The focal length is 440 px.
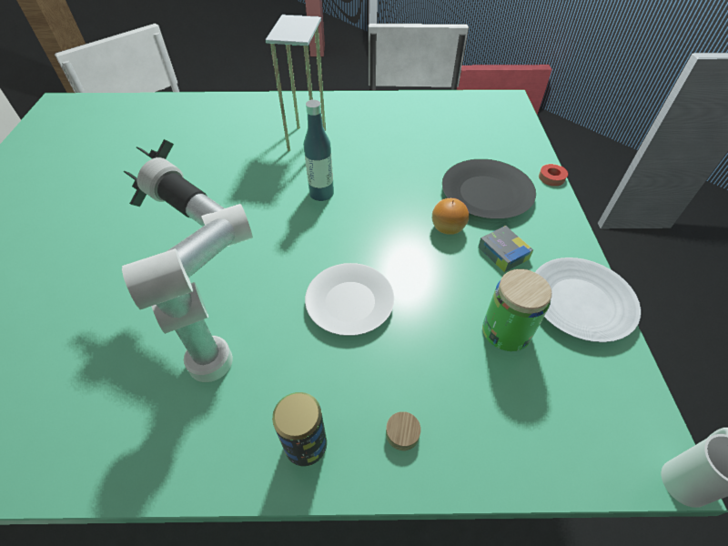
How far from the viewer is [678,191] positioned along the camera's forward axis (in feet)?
6.88

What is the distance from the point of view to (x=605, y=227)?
2.28 m

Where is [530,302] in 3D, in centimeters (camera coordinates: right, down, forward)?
(26.1, 4.7, 69.4)

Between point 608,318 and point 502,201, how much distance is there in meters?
0.36

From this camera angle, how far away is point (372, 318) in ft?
2.69

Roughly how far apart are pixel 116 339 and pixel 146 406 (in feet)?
0.52

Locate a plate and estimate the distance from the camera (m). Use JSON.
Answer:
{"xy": [590, 299], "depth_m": 0.856}

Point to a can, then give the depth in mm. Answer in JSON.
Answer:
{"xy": [300, 428], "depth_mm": 578}

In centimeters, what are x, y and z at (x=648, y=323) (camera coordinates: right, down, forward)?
(123.5, 21.9, 191.6)

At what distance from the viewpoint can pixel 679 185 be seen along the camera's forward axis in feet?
6.79

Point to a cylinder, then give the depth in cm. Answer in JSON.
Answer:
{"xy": [403, 430], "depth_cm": 67.6}

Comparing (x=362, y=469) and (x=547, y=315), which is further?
(x=547, y=315)

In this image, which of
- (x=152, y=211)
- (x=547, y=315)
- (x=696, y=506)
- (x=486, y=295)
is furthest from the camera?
(x=152, y=211)

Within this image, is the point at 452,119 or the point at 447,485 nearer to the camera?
the point at 447,485

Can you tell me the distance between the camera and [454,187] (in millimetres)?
1063

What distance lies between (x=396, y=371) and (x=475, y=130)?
0.78 meters

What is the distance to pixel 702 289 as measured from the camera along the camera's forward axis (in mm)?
2033

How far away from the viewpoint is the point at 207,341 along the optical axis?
70.0 centimetres

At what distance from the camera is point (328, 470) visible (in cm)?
66.1

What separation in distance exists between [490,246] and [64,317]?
844mm
